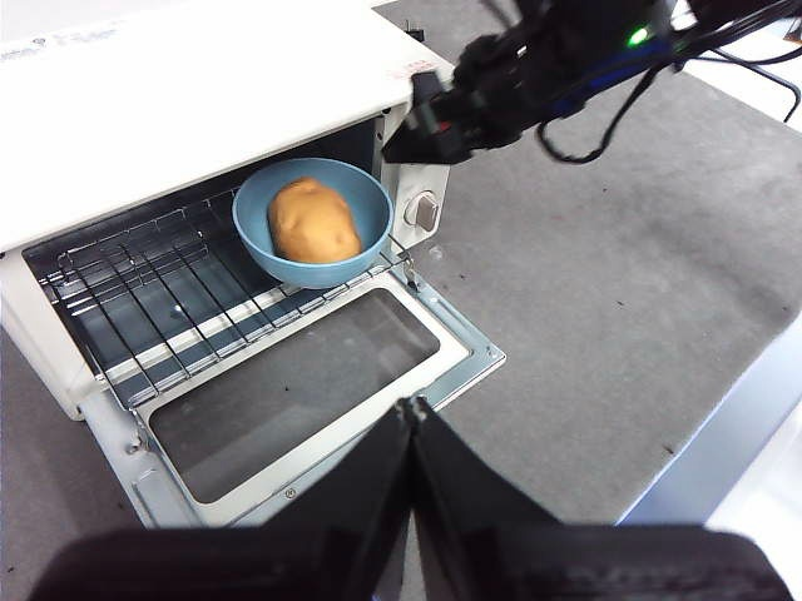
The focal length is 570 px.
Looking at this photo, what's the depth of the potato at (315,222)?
Around 0.442 m
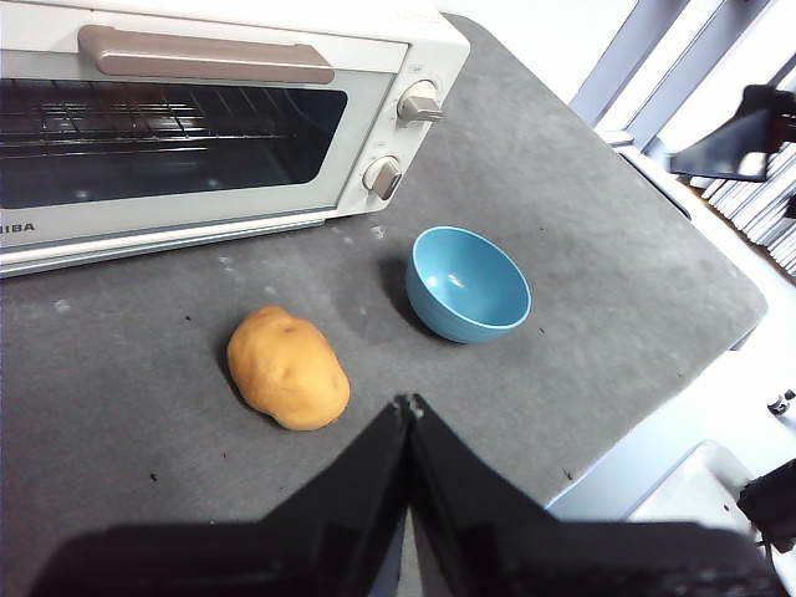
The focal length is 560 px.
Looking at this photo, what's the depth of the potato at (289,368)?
Around 0.358 m
